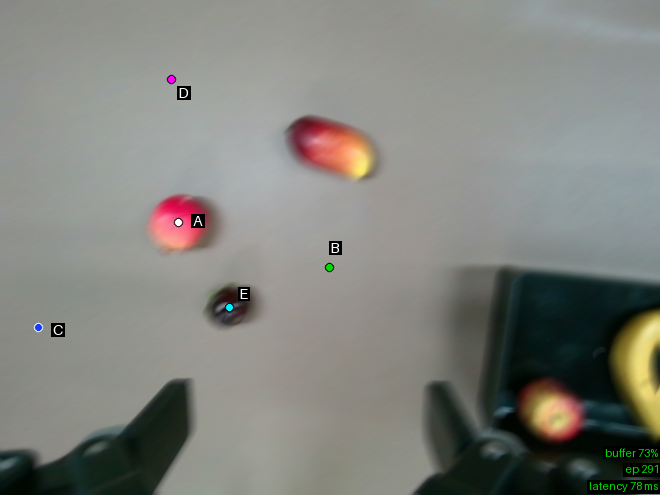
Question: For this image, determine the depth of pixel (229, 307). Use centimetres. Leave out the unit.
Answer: 58.2

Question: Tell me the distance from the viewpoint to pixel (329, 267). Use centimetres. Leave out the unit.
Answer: 60.4

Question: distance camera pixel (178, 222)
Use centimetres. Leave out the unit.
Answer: 55.5

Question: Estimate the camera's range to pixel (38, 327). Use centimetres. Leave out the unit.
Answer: 68.2

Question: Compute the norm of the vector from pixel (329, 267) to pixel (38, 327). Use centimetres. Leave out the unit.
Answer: 51.9

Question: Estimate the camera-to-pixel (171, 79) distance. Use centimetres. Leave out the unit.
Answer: 60.1

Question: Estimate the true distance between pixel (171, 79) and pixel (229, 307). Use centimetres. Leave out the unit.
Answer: 35.5

